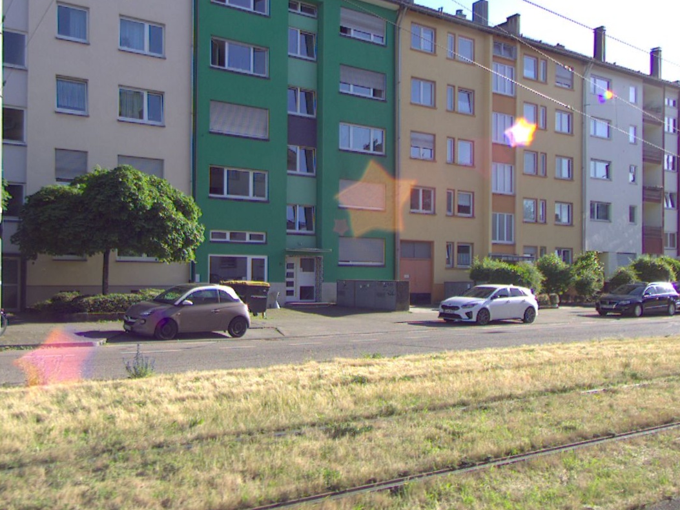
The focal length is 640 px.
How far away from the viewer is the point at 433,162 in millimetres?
36748

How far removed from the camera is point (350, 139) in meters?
36.1

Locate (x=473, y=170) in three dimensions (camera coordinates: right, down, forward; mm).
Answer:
(7595, -4720, 38731)

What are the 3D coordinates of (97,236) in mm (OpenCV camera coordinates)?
(-7575, -554, 19117)

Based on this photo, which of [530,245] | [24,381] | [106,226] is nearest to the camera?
[24,381]

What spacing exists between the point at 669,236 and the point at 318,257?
3352cm

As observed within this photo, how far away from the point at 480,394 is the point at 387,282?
2114 cm

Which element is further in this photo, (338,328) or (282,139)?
(282,139)

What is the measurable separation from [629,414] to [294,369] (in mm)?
3921

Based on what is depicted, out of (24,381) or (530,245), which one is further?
(530,245)

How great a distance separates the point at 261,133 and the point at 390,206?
27.9ft

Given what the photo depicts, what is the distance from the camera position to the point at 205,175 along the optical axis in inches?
1092

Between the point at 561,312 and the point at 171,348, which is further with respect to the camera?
the point at 561,312

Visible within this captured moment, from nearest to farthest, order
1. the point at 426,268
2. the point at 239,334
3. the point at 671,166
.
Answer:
the point at 239,334 < the point at 426,268 < the point at 671,166

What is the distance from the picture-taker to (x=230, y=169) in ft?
109

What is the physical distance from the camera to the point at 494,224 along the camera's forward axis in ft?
130

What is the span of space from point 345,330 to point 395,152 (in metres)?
17.0

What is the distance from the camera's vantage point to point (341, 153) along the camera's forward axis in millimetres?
32680

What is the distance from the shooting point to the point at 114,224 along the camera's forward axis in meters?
19.5

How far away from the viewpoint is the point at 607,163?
155ft

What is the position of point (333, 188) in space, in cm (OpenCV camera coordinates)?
(-41, -322, 3225)

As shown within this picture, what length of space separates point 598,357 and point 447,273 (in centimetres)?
2657

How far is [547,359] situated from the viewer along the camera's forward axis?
417 inches
